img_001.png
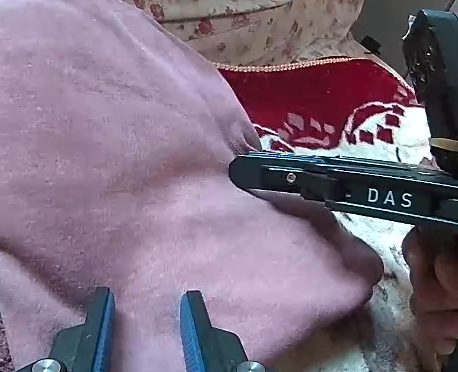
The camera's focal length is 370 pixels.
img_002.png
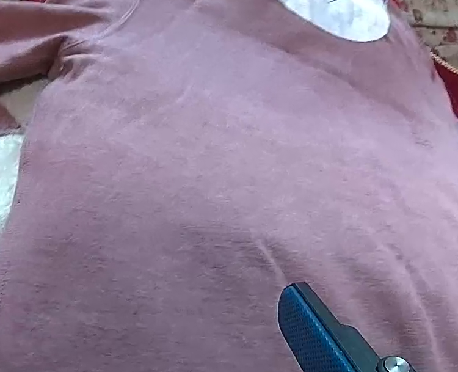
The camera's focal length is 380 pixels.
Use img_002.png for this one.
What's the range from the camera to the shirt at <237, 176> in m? Around 0.179 m.
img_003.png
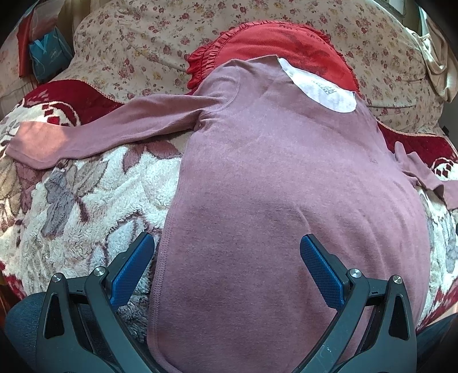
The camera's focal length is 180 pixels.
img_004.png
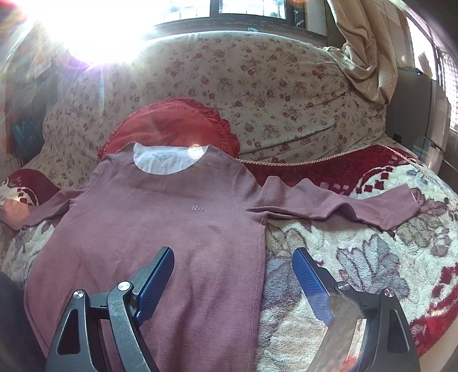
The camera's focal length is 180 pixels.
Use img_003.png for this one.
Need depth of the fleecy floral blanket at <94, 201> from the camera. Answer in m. Approximately 0.136 m.
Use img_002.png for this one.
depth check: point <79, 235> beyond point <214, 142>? No.
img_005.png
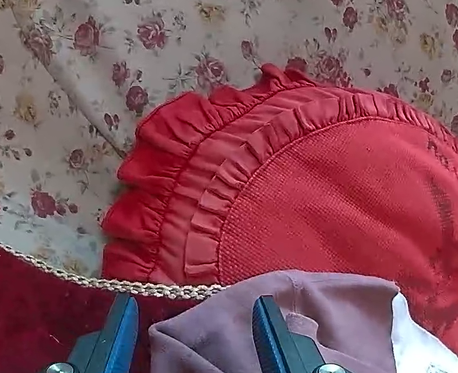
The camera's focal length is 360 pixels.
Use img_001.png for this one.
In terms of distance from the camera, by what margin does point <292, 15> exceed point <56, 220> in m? Point <292, 15> sits 0.486 m further back.
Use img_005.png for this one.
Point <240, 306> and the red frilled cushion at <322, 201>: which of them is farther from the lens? The red frilled cushion at <322, 201> is farther.
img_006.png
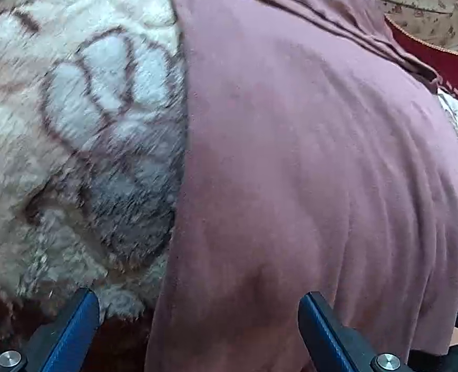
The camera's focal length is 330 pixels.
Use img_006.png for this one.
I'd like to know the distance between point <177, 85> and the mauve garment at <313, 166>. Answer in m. Close to 0.088 m.
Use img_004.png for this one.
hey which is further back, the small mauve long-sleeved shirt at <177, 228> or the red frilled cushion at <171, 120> The red frilled cushion, by depth.
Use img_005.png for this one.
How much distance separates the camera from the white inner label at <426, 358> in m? Roughly 0.216 m.
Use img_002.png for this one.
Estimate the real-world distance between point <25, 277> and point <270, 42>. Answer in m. 0.230 m
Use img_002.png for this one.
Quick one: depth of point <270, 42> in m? 0.266 m, roughly.
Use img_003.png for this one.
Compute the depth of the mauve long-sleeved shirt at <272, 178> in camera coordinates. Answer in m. Estimated at 0.158 m.
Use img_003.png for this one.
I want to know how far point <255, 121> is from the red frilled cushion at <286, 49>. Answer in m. About 0.216 m, straight-line.
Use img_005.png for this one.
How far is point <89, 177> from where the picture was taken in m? Close to 0.295 m.
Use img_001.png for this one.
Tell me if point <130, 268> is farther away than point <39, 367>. Yes.
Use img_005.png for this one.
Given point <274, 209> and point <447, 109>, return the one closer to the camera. Should be point <274, 209>.
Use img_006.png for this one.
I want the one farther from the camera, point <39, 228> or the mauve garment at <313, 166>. The mauve garment at <313, 166>, I'd say.
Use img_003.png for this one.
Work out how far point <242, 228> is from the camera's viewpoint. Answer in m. 0.126 m.
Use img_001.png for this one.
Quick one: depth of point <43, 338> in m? That's 0.096 m.
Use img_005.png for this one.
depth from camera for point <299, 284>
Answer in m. Roughly 0.185 m from the viewpoint.
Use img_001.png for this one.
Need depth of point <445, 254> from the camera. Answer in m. About 0.162 m.
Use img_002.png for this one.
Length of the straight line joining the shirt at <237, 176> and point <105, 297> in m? About 0.086 m.
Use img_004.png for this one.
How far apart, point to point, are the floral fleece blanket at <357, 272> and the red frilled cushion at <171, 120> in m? roughly 0.484 m
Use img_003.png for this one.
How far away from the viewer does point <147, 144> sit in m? Looks like 0.194 m.
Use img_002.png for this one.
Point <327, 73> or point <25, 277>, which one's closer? Going with point <25, 277>.
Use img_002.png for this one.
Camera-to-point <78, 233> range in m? The camera is 0.127 m from point <78, 233>.
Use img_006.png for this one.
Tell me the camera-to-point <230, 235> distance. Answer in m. Approximately 0.150 m.
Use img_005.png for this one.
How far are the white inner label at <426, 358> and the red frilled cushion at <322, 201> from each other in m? That's roughly 0.145 m.
